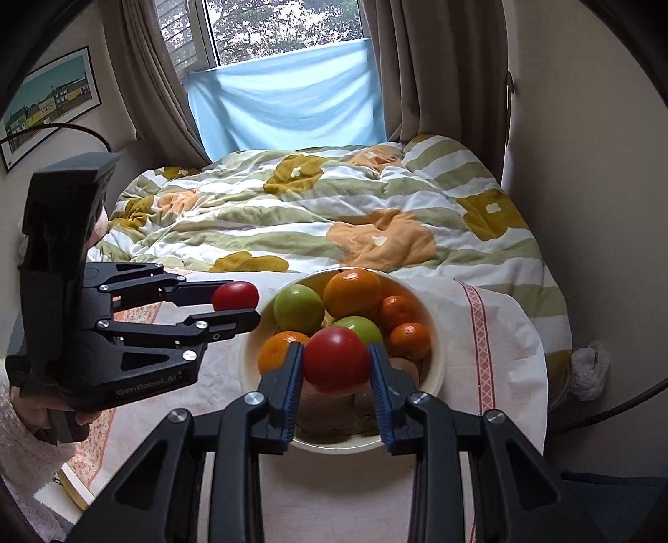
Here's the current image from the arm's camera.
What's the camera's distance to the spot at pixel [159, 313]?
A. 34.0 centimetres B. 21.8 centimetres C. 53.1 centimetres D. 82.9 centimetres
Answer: A
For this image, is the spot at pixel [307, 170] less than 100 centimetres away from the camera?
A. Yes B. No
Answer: A
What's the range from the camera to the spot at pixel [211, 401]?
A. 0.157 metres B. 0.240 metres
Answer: B
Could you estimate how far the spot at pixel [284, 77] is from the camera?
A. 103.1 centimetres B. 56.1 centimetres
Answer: A
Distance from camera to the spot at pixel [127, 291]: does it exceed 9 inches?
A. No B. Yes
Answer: A
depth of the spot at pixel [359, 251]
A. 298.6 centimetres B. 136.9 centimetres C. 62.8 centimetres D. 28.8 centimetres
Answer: C
